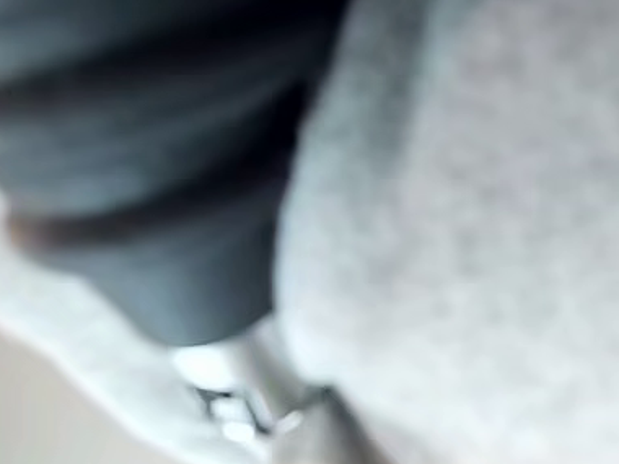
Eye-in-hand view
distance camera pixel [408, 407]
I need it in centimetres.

7.3

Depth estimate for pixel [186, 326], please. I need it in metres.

0.078

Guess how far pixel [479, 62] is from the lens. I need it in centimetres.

4.8

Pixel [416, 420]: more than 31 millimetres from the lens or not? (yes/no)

Yes

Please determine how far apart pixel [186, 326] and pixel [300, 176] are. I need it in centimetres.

3.3

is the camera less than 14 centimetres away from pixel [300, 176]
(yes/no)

Yes

